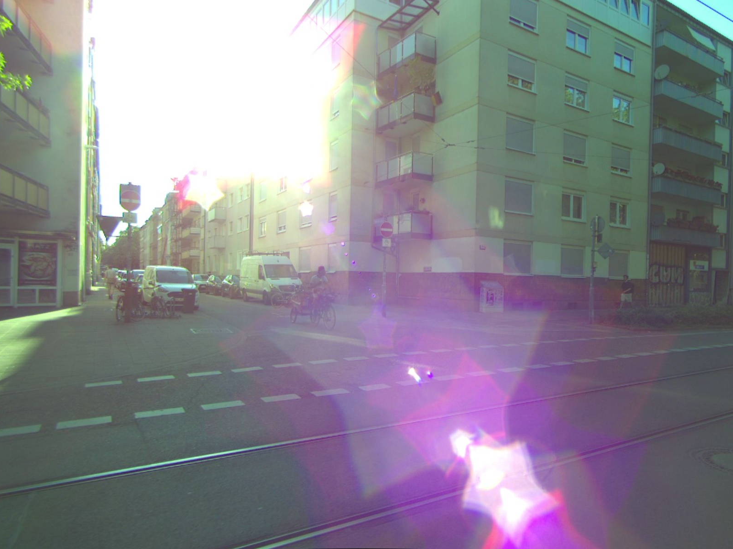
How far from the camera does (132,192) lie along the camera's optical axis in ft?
43.4

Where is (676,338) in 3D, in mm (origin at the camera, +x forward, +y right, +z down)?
(11961, 8203, 1633)

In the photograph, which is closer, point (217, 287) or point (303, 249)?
point (303, 249)

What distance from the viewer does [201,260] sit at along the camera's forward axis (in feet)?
188

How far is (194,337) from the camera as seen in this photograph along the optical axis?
35.4ft

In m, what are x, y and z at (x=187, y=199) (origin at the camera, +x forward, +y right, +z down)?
(65.98, -26.22, -10.51)

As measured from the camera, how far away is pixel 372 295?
24080mm

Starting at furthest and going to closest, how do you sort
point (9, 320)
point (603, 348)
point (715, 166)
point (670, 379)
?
point (715, 166)
point (9, 320)
point (603, 348)
point (670, 379)

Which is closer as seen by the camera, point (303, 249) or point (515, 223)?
point (515, 223)

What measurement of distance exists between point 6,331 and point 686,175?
33.4 metres

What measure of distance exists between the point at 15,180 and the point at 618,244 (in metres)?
27.8

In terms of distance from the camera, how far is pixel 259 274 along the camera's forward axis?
77.3 ft

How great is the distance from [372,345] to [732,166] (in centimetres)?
3462

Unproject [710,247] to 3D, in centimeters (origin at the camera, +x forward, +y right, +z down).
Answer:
(3067, 2331, -174)

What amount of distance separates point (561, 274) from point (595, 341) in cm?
1248

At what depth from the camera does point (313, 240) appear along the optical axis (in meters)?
26.9

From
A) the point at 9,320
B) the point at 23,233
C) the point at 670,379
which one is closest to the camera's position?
the point at 670,379

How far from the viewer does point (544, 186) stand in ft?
72.0

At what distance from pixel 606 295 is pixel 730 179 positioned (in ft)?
52.3

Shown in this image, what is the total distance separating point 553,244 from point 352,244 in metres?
10.0

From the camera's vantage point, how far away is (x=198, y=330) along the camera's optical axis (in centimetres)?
1183

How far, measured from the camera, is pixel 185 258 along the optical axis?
6613 centimetres

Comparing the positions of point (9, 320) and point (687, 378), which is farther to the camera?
point (9, 320)
